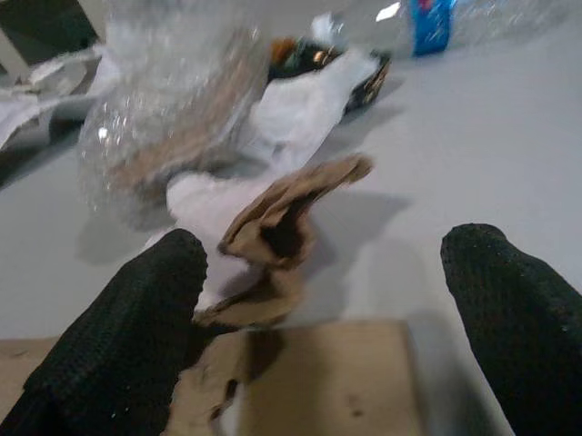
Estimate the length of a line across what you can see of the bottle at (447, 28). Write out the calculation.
Real span ≈ 15.0 cm
Opposite edges: (312, 28), (546, 28)
Span in pixels = 546 - 312 = 234 px
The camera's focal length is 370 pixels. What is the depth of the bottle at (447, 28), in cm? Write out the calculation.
Depth = focal length * real span / span in pixels = 370 * 15.0 / 234 = 23.7 cm
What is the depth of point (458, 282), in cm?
8.9
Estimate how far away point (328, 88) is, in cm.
19.5
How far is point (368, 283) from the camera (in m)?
0.125
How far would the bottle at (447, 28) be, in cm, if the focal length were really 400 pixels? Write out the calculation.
Depth = focal length * real span / span in pixels = 400 * 15.0 / 234 = 25.6 cm
